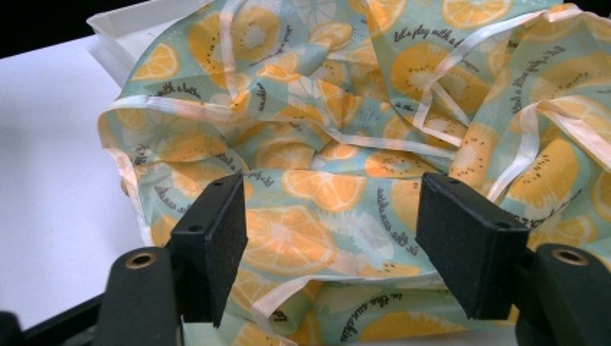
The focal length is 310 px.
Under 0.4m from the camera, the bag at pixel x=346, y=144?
Yes.
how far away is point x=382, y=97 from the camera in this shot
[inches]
9.3in.
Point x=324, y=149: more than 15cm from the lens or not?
Yes.
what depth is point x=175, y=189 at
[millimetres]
178mm.
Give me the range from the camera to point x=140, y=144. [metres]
0.183m.
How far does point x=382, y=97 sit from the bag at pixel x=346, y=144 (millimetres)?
45mm.
